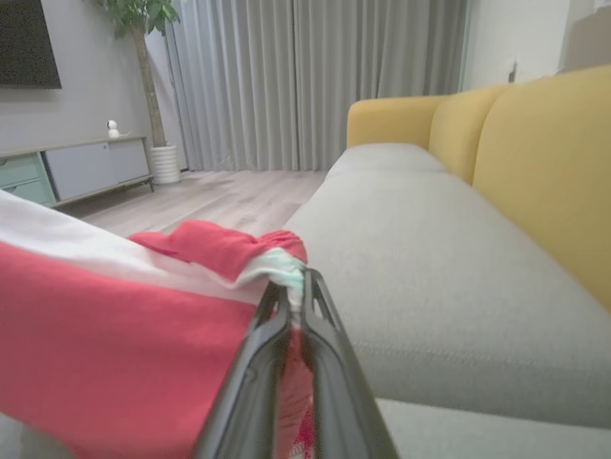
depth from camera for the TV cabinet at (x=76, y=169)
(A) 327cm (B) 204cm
(B)
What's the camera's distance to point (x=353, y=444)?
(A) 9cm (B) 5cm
(B)
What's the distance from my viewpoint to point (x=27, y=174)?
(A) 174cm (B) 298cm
(A)
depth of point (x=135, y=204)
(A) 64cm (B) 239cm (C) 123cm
(B)
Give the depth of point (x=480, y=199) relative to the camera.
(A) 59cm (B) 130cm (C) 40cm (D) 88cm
(D)
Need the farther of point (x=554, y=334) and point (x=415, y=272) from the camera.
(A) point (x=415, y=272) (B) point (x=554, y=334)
(A)
